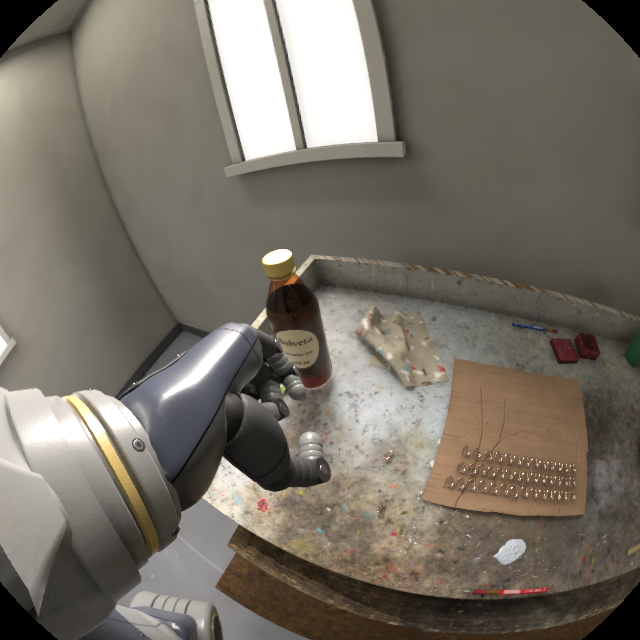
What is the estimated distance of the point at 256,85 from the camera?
435 millimetres

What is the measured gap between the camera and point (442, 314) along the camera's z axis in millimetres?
451

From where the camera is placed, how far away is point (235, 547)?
0.765ft

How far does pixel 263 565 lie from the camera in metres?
0.213

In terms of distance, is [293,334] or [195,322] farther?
[195,322]

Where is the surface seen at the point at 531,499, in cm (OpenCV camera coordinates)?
(27.3, 23.2, 17.7)

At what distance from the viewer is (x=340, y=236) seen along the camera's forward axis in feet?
2.302

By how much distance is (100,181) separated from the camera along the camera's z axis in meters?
0.917

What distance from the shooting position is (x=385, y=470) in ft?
0.889

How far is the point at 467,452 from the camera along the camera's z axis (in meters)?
0.253

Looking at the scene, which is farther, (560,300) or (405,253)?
(405,253)

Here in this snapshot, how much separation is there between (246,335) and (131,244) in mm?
1723

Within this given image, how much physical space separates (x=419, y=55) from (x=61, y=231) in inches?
68.23

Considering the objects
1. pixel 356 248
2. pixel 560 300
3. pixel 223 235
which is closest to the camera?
pixel 560 300

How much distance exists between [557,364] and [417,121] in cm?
57.0

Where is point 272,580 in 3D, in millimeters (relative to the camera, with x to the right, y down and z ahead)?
(-113, 619, 351)

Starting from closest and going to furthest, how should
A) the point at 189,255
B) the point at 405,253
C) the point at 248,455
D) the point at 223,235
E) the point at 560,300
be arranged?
1. the point at 248,455
2. the point at 560,300
3. the point at 405,253
4. the point at 223,235
5. the point at 189,255

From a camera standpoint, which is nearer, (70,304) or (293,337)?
(293,337)

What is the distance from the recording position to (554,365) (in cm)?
30.5

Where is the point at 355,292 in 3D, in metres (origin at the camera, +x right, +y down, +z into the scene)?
(0.078, -0.061, 0.545)

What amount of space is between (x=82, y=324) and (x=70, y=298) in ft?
0.593

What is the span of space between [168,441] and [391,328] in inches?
16.29

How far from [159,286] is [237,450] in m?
1.795
